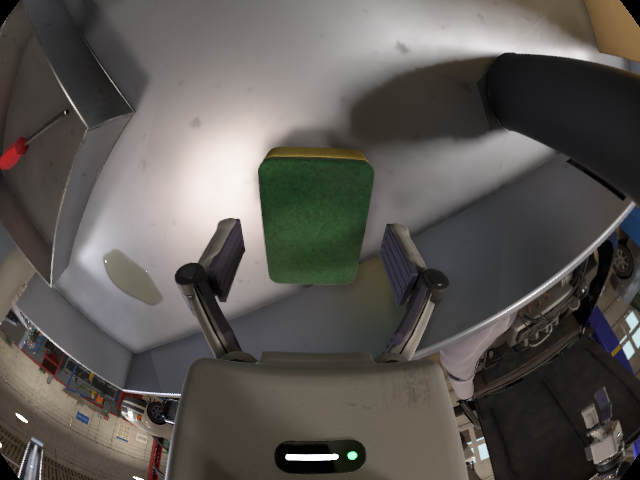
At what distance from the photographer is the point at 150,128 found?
4.83 inches

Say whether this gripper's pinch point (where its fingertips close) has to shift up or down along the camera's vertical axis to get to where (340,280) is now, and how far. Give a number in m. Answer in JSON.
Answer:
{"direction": "down", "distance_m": 0.030}

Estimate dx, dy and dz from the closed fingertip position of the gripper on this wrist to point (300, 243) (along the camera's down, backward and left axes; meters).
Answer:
(0.002, -0.012, 0.008)

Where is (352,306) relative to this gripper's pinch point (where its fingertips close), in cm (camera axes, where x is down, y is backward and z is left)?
(5.1, -3.7, -2.9)

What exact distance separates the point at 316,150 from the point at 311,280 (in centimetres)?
9.2

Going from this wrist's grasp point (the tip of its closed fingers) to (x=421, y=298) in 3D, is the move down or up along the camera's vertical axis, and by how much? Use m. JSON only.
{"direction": "down", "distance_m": 0.024}

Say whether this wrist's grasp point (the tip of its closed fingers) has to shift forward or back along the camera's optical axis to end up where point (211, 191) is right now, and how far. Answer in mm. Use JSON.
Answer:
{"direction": "forward", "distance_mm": 21}

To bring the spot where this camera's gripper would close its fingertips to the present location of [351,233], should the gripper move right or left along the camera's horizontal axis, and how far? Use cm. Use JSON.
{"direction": "right", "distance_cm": 2.4}

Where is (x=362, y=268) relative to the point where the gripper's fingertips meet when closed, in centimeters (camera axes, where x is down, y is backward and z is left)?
(2.4, -6.0, -4.1)

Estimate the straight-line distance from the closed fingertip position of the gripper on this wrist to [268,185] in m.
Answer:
0.041

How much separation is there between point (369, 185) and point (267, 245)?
0.245ft

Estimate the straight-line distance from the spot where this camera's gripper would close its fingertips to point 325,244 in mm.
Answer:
16

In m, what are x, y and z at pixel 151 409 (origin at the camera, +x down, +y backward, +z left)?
(4.251, -3.584, 4.226)

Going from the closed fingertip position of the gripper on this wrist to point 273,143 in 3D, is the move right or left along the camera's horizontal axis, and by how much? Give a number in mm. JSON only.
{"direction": "left", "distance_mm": 26}

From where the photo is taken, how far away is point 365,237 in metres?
0.187

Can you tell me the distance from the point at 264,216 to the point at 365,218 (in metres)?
0.061

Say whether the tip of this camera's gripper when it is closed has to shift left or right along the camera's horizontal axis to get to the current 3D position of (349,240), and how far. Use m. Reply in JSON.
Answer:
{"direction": "right", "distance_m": 0.023}

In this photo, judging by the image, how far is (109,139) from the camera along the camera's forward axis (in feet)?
0.354

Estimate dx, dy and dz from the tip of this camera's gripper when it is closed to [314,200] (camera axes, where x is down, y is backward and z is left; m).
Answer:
(-0.023, 0.006, -0.001)

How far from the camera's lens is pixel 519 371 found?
4.711 feet
